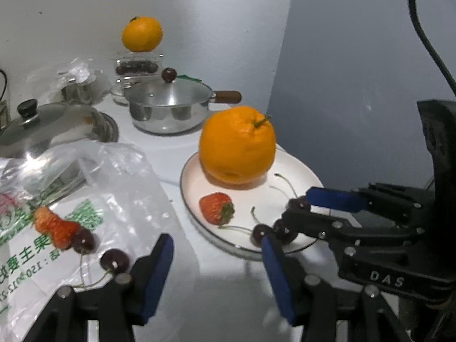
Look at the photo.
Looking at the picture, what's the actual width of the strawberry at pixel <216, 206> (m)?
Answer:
Somewhere near 0.03 meters.
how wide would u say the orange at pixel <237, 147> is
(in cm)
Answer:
I'd put it at 9 centimeters.
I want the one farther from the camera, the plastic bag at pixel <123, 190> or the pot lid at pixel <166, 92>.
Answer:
The pot lid is the more distant one.
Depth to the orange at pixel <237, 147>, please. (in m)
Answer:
Around 0.21 meters.
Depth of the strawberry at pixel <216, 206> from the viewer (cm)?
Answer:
Its depth is about 21 centimeters.
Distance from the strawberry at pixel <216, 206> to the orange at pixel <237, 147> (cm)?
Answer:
Just about 6 centimeters.
